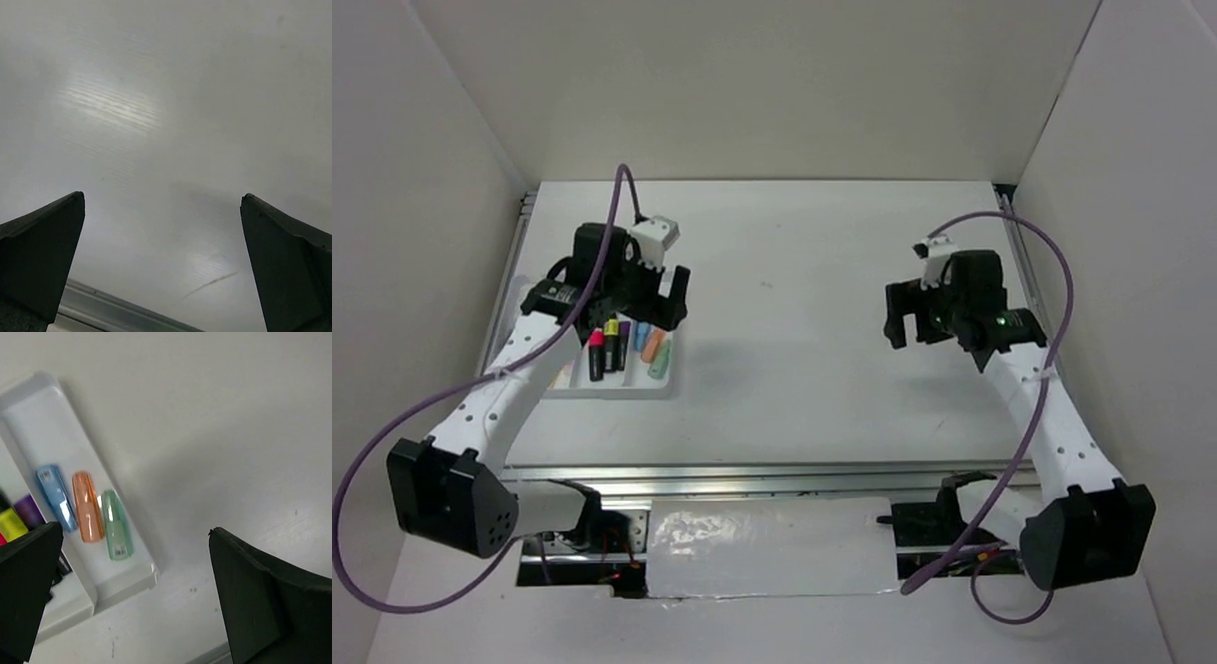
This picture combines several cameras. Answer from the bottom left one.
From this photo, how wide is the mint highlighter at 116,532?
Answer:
2.8 cm
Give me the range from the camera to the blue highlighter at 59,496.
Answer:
31.8 cm
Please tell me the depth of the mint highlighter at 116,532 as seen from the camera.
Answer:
33.0 cm
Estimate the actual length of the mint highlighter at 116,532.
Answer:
8.5 cm
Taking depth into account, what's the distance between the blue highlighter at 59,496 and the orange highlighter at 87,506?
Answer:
3.6 cm
